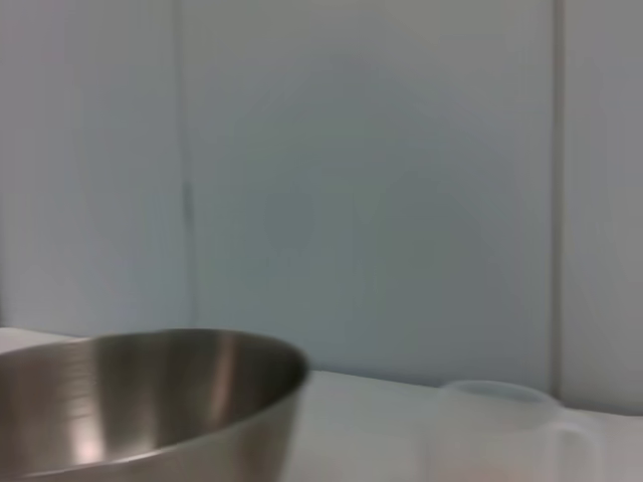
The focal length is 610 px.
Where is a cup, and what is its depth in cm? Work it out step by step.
Position in the image: (503, 426)
Edge pixels: (429, 431), (594, 431)
Apparent size = 594 − 429 = 165 px
Actual size ≈ 12.1 cm
Distance from the camera = focal length × actual size ÷ apparent size = 610 × 12.1 ÷ 165 = 44.7 cm
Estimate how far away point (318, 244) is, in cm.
60.7
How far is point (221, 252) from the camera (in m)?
0.68
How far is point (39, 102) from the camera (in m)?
0.83
